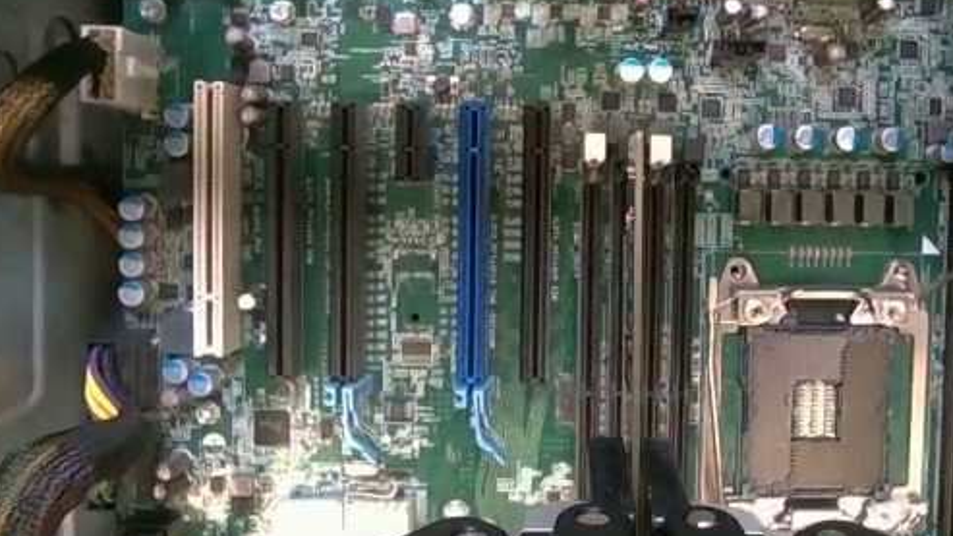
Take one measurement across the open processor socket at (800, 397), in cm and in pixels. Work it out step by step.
True span ≈ 7.7 cm
Opposite edges: (707, 395), (929, 400)
Span in the image = √((929 − 707)² + (400 − 395)²) = 222 px
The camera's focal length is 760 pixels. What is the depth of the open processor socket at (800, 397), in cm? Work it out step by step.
Depth = focal length × true span / span in the image = 760 × 7.7 / 222 = 26.4 cm
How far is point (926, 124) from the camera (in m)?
0.255
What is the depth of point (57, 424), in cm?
22.7
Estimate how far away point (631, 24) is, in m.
0.252
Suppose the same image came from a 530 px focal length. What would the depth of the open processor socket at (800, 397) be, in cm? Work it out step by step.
Depth = focal length × true span / span in the image = 530 × 7.7 / 222 = 18.4 cm
